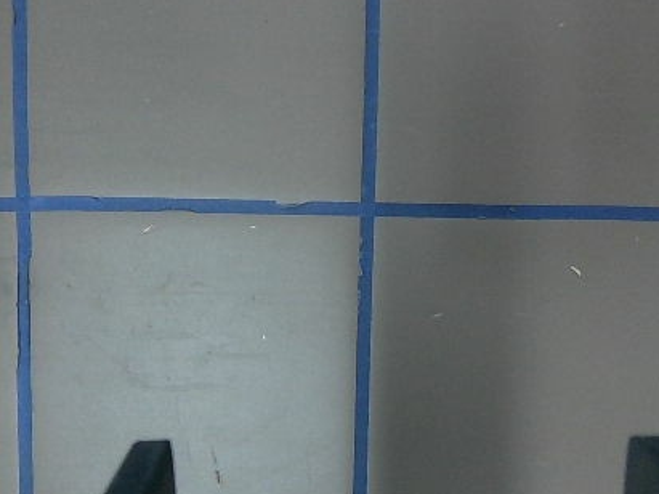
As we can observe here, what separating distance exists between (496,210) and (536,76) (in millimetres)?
96

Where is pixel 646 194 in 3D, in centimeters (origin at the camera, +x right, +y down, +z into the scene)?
(22.1, -3.6, 51.8)

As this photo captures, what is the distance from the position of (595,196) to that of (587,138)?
0.132 ft

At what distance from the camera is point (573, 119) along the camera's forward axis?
1.692 feet

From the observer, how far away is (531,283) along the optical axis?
523 mm

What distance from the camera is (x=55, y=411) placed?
1.754ft

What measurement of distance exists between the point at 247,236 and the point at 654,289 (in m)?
0.288

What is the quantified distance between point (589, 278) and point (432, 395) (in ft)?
0.452

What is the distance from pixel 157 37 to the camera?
518 millimetres

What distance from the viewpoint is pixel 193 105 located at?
1.707 ft

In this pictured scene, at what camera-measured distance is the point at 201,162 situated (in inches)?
20.57

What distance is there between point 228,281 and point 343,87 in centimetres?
15.6

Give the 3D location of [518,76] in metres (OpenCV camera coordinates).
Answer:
(0.130, -0.117, 0.515)

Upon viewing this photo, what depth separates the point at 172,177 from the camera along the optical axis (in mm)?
523

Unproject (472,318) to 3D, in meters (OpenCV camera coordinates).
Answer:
(0.101, 0.050, 0.525)

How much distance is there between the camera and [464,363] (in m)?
0.527

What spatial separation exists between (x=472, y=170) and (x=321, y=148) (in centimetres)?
10.5

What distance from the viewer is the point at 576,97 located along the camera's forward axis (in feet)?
1.690
